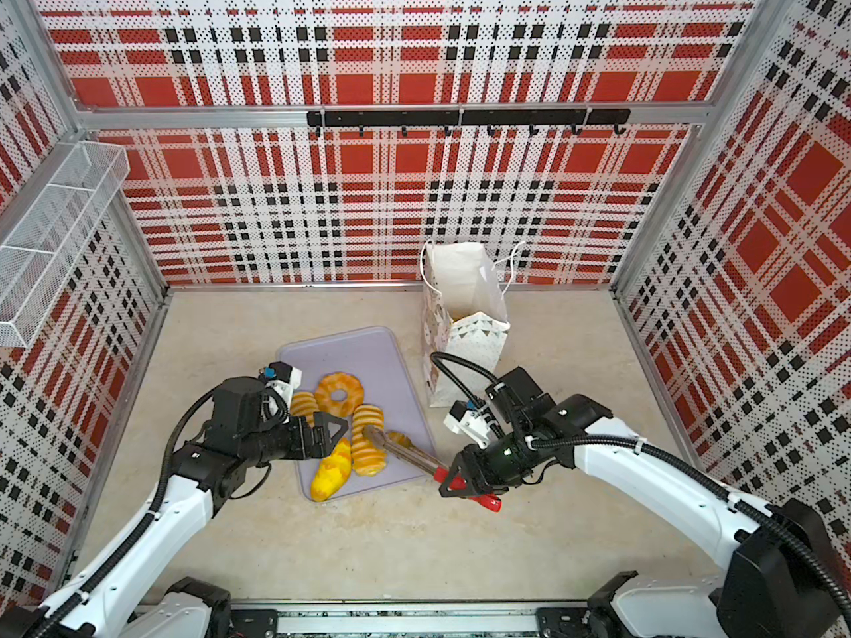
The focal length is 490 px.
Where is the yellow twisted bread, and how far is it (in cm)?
(334, 469), 88.6 cm
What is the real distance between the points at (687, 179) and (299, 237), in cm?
84.2
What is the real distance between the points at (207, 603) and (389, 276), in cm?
85.9
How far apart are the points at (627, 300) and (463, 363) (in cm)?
78.4
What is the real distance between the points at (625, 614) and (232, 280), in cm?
107.6
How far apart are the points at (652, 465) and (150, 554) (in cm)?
51.8
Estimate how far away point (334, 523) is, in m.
0.866
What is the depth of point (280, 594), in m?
0.795
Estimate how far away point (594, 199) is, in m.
1.089
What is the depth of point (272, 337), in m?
1.134
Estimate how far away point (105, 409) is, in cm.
104.0
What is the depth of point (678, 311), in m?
1.052
